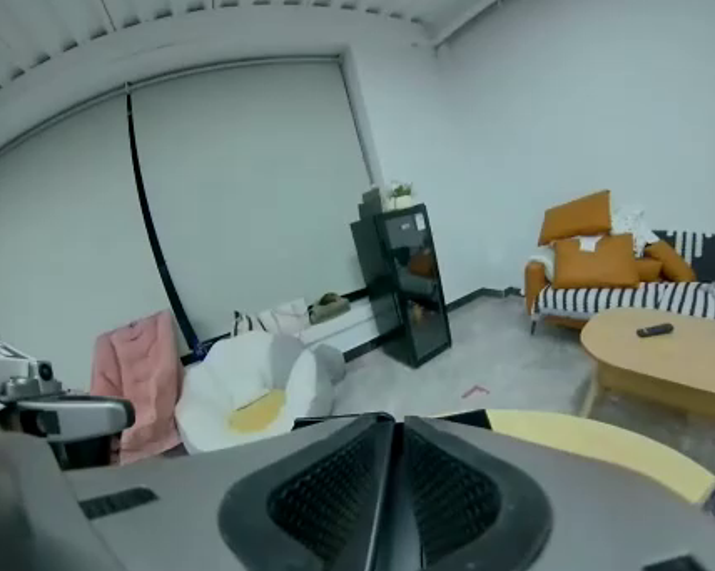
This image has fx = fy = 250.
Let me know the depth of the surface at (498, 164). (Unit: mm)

The camera is 1947mm from the surface at (498, 164).

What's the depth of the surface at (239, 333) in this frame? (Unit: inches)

66.9in from the camera.

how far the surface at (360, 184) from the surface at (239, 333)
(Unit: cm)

150.1cm

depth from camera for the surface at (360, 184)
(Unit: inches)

Depth: 81.2in.

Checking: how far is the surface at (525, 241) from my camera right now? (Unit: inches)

That's 77.5in.

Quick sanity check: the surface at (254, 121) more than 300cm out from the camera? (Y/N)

N

